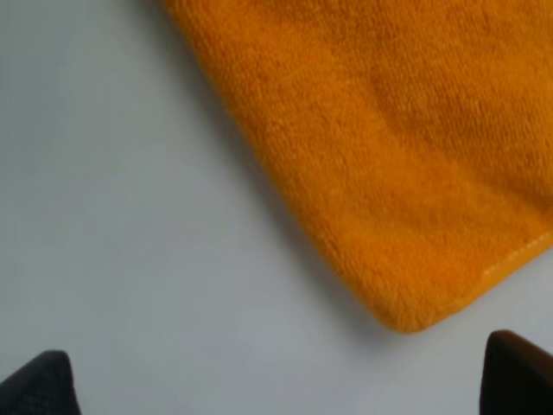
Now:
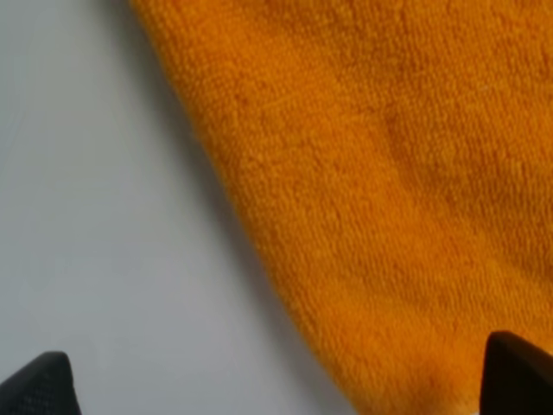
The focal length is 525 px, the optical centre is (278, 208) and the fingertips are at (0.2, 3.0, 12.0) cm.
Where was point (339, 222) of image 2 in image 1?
[345, 166]
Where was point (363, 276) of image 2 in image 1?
[369, 206]
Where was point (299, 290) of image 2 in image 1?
[322, 224]
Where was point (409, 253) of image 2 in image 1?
[402, 184]
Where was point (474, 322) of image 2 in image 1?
[460, 233]
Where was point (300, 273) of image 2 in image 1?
[321, 210]
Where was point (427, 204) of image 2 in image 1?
[410, 144]
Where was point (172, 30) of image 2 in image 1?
[205, 29]
